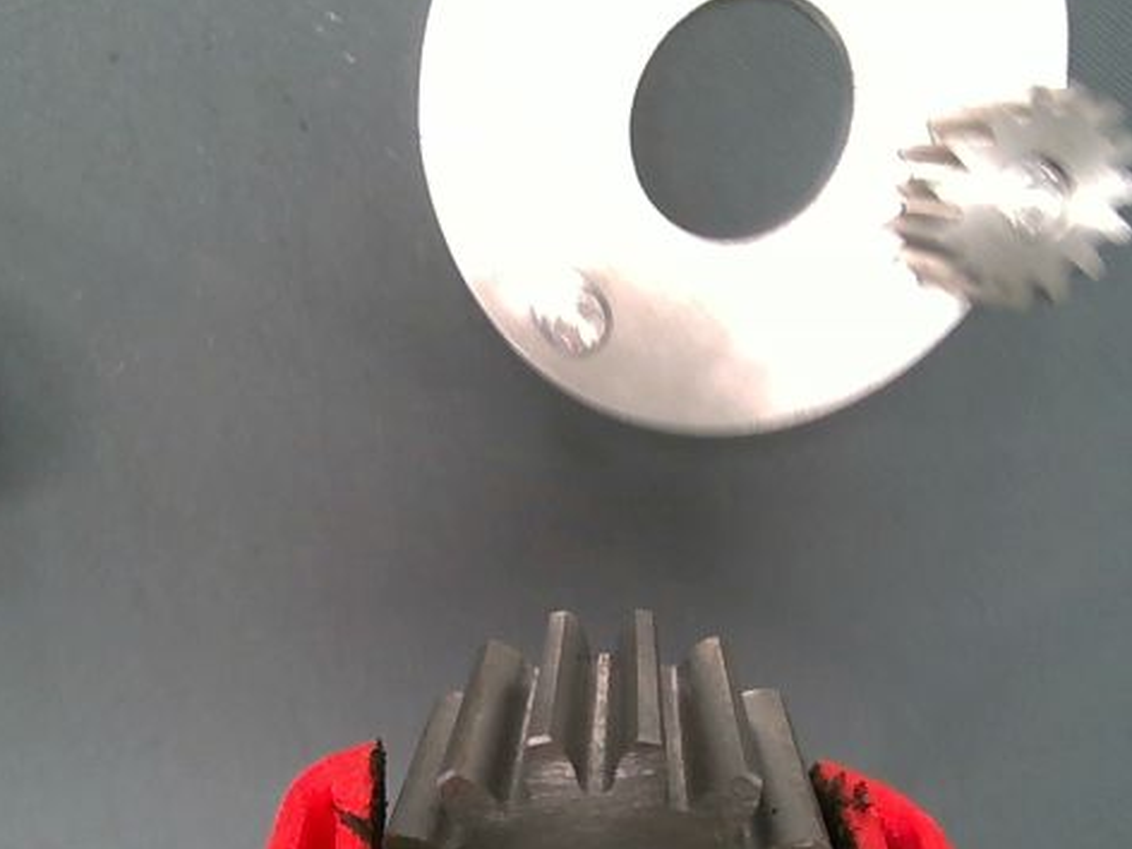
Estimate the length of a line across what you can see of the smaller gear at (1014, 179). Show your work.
Physical size ≈ 4.0 cm
Endpoints: (991, 105), (1054, 302)
Size in the image = √((1054 - 991)² + (302 - 105)²) = 207 px
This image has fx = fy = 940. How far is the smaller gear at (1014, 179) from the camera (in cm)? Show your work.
Distance from the camera = focal length × physical size / size in the image = 940 × 4.0 / 207 = 18.2 cm
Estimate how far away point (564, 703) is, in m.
0.08
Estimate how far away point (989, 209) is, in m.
0.18
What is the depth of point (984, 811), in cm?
29.3
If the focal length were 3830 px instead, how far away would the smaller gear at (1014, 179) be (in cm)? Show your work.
Distance from the camera = focal length × physical size / size in the image = 3830 × 4.0 / 207 = 74.0 cm
